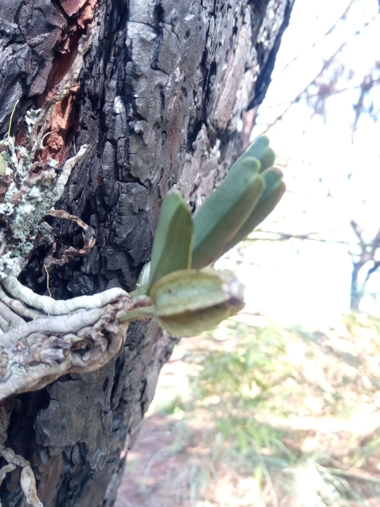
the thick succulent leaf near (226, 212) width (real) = 1.6 cm.
